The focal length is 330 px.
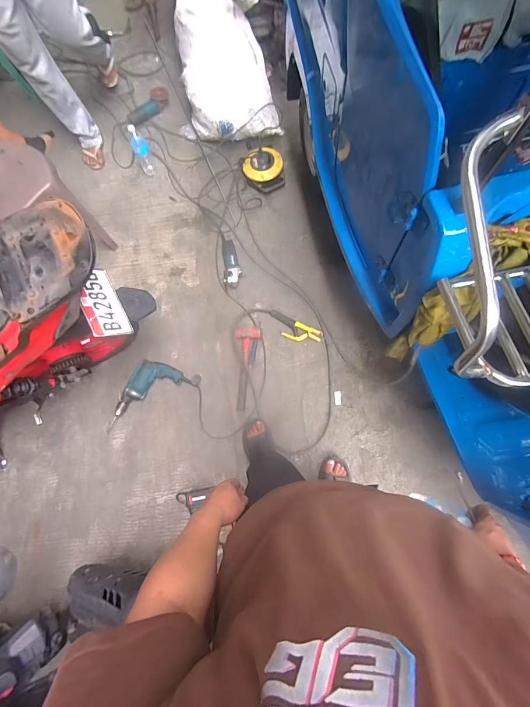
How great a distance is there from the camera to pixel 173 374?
143.1 cm

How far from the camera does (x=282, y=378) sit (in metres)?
1.422

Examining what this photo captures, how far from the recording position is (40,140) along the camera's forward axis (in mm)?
1827

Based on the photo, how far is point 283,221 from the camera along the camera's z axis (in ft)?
5.390

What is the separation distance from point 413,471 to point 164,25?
286.3 centimetres

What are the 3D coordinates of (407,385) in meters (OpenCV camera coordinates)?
(0.586, 0.130, 1.355)

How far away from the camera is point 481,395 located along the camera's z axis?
1.064 meters

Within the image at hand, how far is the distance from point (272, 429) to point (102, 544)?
0.793 meters

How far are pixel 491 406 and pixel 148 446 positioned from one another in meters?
1.269

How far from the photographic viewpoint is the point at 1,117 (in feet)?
6.657

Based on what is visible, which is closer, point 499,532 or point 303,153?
point 499,532

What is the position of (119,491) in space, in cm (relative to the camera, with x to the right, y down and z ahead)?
(-58.3, 55.5, 132.7)

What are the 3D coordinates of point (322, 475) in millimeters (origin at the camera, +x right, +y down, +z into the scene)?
(219, 462, 1252)

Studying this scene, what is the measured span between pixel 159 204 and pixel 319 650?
1916 mm

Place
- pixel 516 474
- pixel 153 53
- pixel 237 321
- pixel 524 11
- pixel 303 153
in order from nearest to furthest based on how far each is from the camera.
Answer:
pixel 524 11, pixel 516 474, pixel 237 321, pixel 303 153, pixel 153 53

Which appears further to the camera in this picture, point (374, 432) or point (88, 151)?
point (88, 151)

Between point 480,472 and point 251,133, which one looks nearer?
point 480,472

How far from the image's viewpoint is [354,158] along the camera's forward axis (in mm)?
1205

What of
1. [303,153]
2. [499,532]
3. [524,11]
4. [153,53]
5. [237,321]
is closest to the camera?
[499,532]

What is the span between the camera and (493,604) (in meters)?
0.224

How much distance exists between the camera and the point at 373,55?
0.985 metres

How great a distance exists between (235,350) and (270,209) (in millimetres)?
750

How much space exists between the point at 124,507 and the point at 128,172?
66.75 inches
